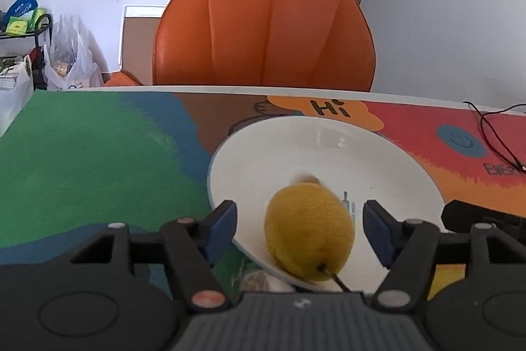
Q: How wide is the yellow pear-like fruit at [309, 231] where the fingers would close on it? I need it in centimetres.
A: 6.0 cm or so.
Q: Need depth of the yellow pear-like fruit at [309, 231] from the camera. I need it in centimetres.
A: Close to 17.6 cm.
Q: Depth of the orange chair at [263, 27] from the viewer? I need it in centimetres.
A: About 66.4 cm.
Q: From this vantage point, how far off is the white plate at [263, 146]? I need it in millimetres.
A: I'd say 292 mm.
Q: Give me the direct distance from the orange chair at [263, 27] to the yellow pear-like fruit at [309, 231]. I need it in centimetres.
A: Around 57.3 cm, point to point.
